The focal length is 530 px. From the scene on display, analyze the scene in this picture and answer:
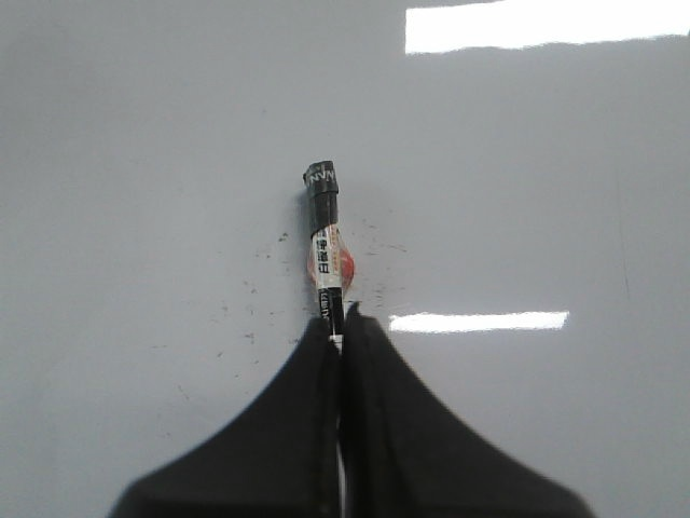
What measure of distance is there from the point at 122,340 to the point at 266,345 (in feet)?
0.30

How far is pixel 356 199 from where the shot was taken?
35.5cm

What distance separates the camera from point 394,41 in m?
0.38

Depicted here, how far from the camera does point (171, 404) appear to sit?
328 mm

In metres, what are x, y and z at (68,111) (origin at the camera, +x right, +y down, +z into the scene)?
(-0.194, -0.086, 0.373)

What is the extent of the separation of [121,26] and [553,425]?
0.40m

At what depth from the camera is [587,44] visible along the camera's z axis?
377 millimetres

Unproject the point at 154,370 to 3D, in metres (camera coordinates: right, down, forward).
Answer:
(-0.120, 0.085, 0.333)

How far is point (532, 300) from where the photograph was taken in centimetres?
33.9

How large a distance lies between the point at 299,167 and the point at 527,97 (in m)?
0.17

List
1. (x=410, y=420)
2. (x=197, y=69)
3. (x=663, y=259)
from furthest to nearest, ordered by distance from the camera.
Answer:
1. (x=197, y=69)
2. (x=663, y=259)
3. (x=410, y=420)

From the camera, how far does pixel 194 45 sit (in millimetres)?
382

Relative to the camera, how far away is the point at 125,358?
0.34 m

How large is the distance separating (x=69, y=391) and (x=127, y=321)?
54 millimetres

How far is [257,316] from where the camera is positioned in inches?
13.33

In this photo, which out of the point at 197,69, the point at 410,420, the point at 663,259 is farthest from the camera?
the point at 197,69

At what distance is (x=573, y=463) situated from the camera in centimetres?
31.7

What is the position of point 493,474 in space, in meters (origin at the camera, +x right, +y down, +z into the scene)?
(0.018, 0.029, 0.064)

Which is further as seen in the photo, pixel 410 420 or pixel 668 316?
pixel 668 316

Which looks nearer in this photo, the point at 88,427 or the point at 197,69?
the point at 88,427

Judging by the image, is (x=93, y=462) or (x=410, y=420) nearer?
(x=410, y=420)

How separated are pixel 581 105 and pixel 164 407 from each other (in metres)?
0.34

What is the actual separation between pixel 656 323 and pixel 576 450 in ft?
0.31
